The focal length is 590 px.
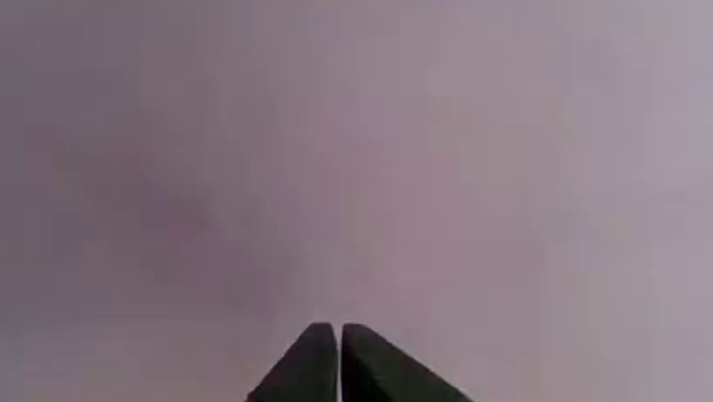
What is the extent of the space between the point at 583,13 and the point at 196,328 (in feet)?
0.444

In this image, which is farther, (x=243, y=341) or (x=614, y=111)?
(x=614, y=111)

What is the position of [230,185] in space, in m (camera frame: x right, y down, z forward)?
(-0.030, -0.004, 0.139)

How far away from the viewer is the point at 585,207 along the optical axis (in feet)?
0.559

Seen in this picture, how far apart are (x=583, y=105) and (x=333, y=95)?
0.236 ft

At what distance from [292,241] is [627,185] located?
0.322ft

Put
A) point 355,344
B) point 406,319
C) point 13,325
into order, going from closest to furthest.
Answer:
point 355,344 → point 13,325 → point 406,319

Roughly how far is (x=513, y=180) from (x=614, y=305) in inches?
1.85

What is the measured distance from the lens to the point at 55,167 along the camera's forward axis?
12.6cm

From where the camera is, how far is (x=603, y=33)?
17.6 centimetres

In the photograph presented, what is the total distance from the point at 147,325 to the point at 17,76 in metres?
0.063

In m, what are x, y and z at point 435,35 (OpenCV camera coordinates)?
(0.020, -0.043, 0.159)

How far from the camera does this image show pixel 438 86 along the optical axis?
0.521 ft

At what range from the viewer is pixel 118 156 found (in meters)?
0.131

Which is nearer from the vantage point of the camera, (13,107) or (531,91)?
(13,107)

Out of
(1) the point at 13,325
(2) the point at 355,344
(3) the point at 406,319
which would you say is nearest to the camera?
(2) the point at 355,344

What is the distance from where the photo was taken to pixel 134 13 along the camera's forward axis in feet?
0.442

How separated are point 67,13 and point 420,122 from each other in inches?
3.49

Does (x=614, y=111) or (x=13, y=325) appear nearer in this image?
(x=13, y=325)

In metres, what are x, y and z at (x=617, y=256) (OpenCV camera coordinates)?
(0.073, 0.016, 0.173)

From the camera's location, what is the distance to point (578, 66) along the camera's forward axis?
0.567ft

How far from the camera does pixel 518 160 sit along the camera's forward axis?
165 mm

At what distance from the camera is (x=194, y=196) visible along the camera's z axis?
0.136m
